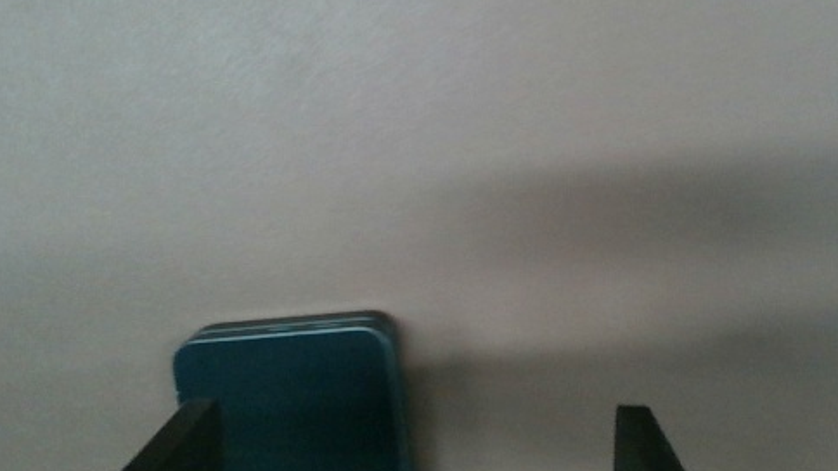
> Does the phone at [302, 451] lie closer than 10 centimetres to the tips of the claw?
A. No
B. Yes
B. Yes
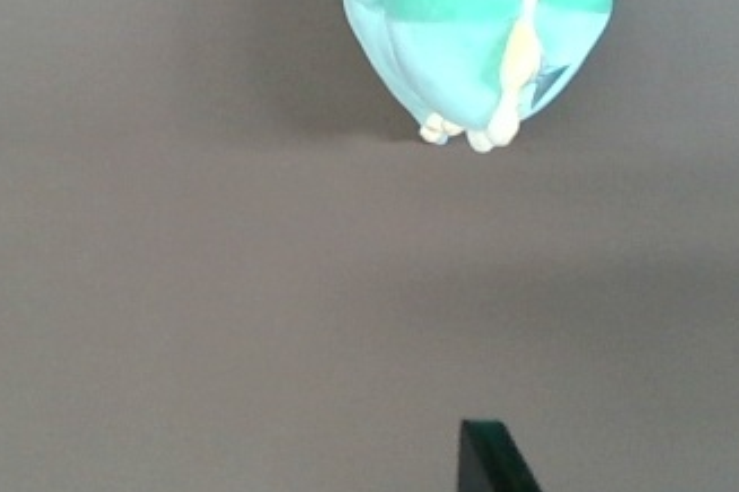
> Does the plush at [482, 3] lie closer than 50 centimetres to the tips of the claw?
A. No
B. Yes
B. Yes
